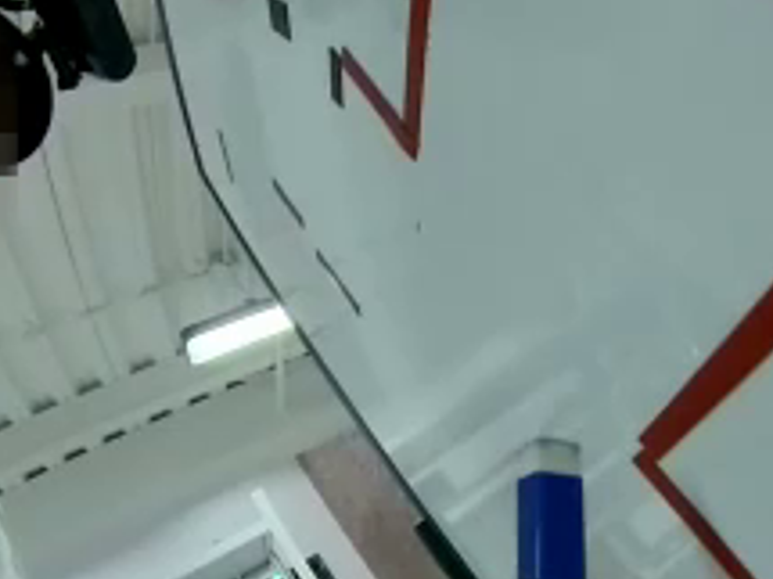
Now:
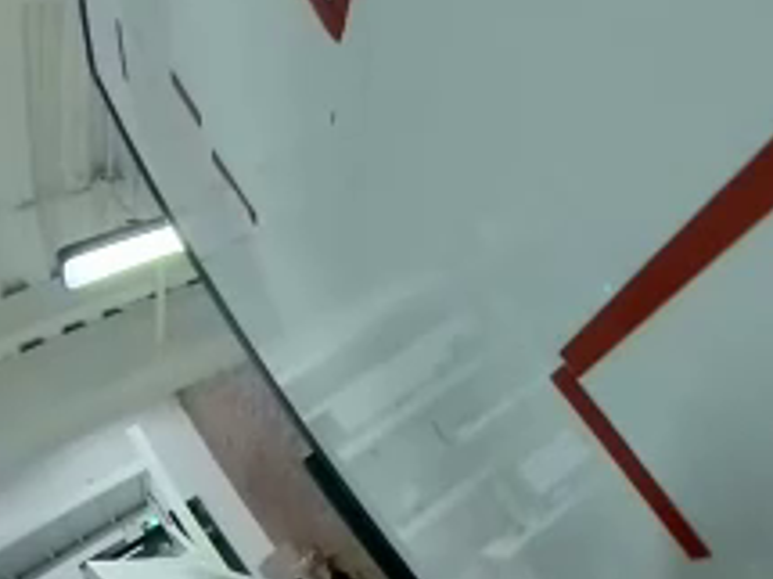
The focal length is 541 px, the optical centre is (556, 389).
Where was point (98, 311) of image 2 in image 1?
[222, 383]
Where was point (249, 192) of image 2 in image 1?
[350, 285]
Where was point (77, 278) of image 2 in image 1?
[200, 354]
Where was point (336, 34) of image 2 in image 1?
[412, 153]
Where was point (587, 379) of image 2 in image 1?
[666, 462]
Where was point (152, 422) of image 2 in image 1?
[275, 485]
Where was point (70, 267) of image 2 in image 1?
[193, 345]
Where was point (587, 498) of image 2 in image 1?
[692, 554]
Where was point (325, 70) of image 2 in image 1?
[406, 181]
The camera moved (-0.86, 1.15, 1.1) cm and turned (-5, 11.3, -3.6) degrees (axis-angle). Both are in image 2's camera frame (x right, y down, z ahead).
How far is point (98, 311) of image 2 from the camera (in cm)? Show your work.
Same point in image 1: (222, 383)
Lens distortion: too large to triangulate
Estimated depth: about 215.8 cm
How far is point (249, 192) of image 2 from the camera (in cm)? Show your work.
Same point in image 1: (350, 285)
Lens distortion: too large to triangulate
Estimated depth: about 29.1 cm
